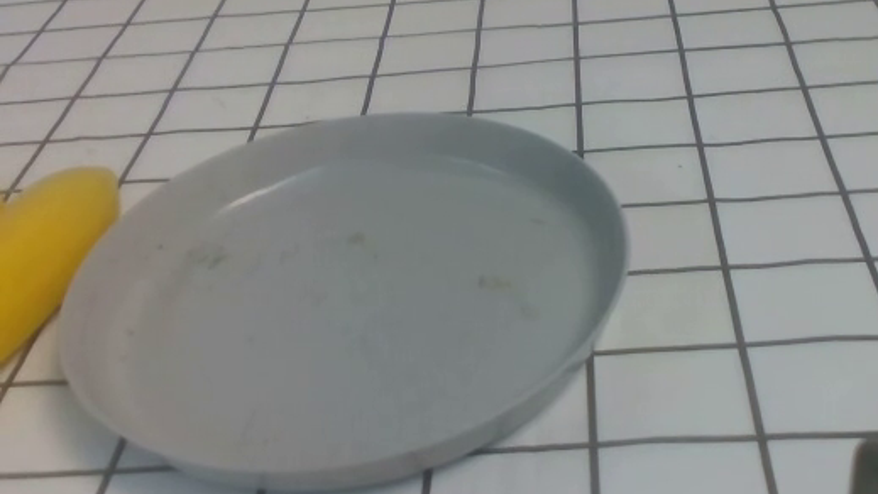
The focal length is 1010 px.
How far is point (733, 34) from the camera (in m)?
0.459
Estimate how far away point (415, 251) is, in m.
0.354
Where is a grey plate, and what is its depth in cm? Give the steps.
Position in the image: (340, 288)
Edge pixels: (59, 339), (626, 268)
Size in the image = √((626 − 59)² + (339 − 268)²) = 571 px
True size ≈ 17.7 cm
Distance = focal length × true size / size in the image = 1010 × 17.7 / 571 = 31.3 cm
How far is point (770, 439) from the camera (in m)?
0.282
